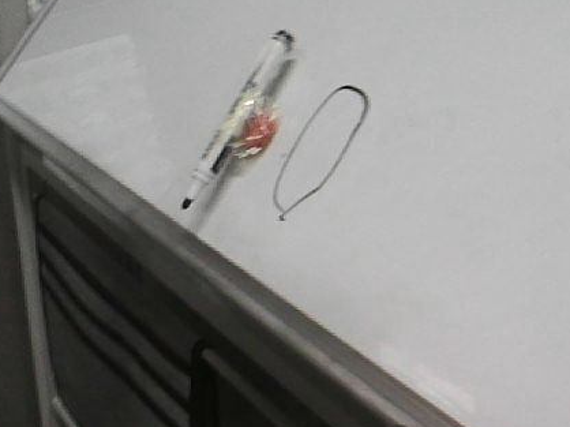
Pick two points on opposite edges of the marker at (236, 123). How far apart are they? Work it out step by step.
Physical span ≈ 13.9 cm
Edges: (186, 208), (290, 33)
Span in the image = sqrt((290 - 186)^2 + (208 - 33)^2) = 204 px
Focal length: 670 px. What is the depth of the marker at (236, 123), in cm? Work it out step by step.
Distance = focal length * physical span / span in the image = 670 * 13.9 / 204 = 45.7 cm
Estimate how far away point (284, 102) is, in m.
0.465
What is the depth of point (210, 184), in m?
0.477
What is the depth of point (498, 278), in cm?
32.3
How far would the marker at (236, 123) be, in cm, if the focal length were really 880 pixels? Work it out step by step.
Distance = focal length * physical span / span in the image = 880 * 13.9 / 204 = 60.0 cm
